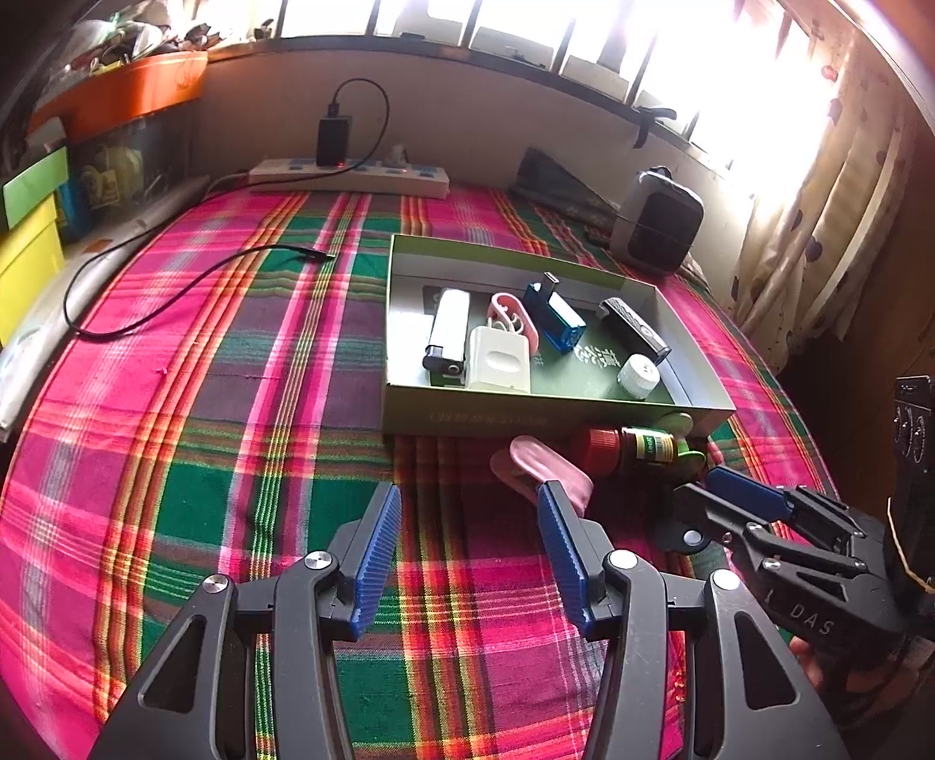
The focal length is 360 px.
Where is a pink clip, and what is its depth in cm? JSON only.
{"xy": [524, 465], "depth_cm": 14.9}
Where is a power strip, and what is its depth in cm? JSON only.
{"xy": [371, 178], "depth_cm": 36.4}
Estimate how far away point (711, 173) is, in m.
0.47
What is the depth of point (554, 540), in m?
0.10
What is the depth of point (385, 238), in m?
0.30
